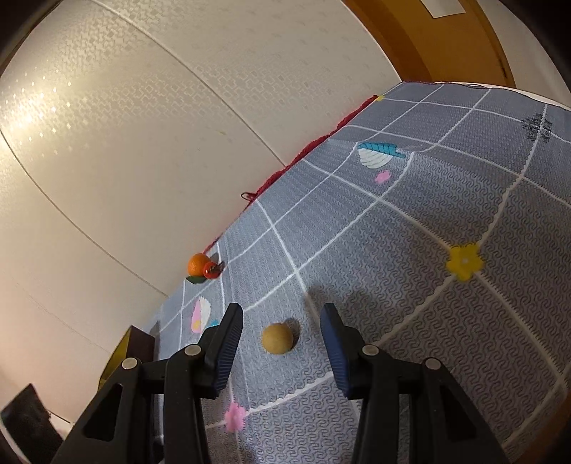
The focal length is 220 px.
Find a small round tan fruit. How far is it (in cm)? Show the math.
Position in the image: (277, 338)
Opposite edges: (261, 338), (293, 338)
Size in pixels = 293 − 261 = 32 px
Physical size ≈ 2.4 cm
Distance from the camera = focal length × physical size ÷ size in pixels = 220 × 2.4 ÷ 32 = 16.5 cm
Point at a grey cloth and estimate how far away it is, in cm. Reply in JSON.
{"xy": [410, 250], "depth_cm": 14.0}
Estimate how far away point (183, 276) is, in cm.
46.3
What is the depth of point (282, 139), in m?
0.374
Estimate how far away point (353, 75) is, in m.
0.328
